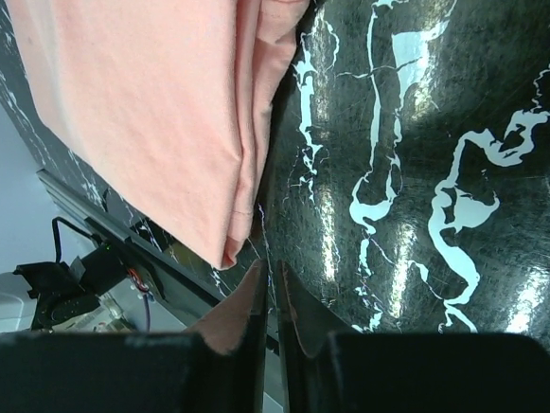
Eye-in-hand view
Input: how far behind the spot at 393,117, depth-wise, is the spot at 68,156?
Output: That's about 35.7 cm.
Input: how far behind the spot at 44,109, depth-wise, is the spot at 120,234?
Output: That's about 21.8 cm.
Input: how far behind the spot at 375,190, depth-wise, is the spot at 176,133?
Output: That's about 4.6 cm.
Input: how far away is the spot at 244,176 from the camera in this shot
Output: Roughly 21.1 cm from the viewpoint.
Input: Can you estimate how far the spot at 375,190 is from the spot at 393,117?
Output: About 3.7 cm, straight-line.
